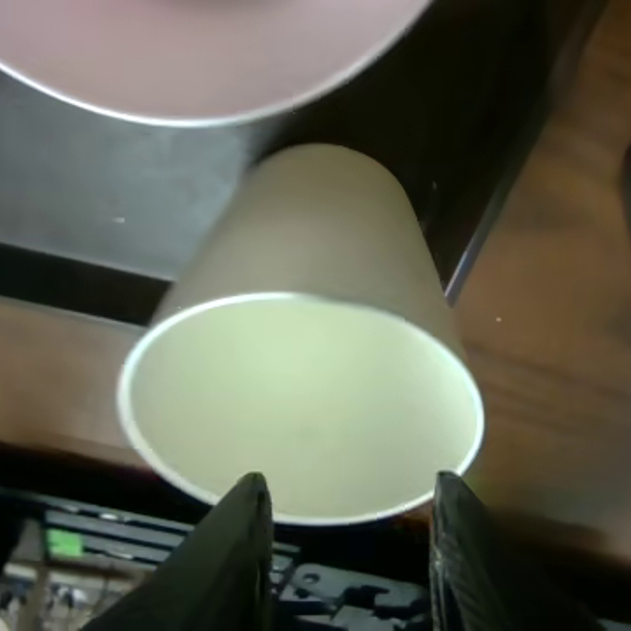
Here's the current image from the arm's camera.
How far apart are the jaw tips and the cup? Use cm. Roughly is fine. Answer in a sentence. Measured from the fingertips, the cup is 8 centimetres away.
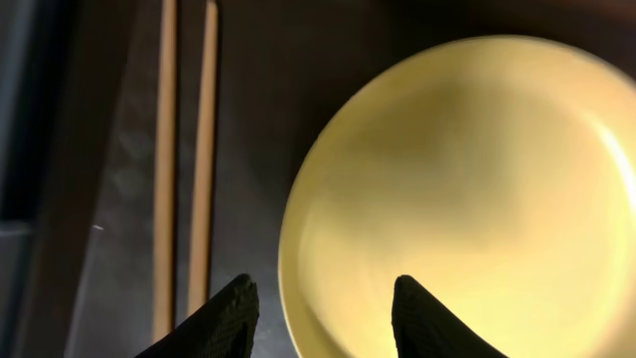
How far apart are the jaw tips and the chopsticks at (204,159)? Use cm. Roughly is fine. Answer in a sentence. Measured from the fingertips, the chopsticks at (204,159) is 8 centimetres away.
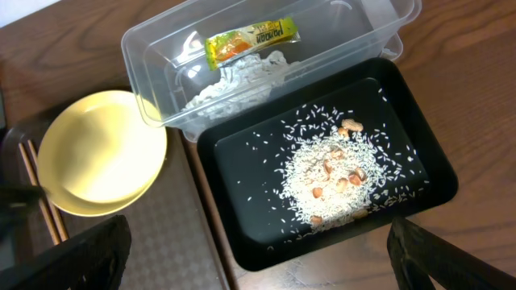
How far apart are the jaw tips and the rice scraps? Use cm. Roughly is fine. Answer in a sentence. Measured from the fingertips, the rice scraps is 27 centimetres away.
